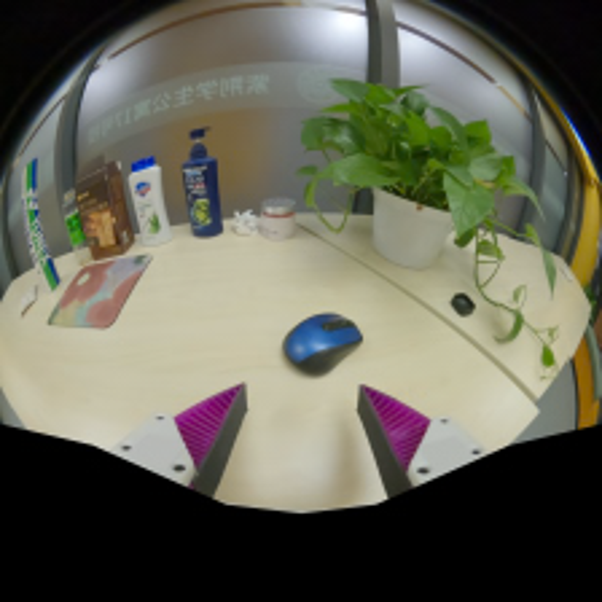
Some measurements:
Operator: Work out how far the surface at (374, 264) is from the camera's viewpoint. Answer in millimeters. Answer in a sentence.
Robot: Measured from the camera, the surface at (374, 264) is 411 millimeters away.
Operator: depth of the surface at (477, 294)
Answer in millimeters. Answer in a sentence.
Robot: The range from the camera to the surface at (477, 294) is 369 millimeters.
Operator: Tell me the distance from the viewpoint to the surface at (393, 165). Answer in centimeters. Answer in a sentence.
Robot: In camera coordinates, the surface at (393, 165) has a depth of 26.6 centimeters.
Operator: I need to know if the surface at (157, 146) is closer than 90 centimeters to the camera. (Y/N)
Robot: Y
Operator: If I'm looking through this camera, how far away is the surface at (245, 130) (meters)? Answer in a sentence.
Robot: Relative to the camera, the surface at (245, 130) sits at a depth of 0.475 meters.
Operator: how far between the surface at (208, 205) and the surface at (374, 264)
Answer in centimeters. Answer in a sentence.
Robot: The direct distance between the surface at (208, 205) and the surface at (374, 264) works out to 34.4 centimeters.
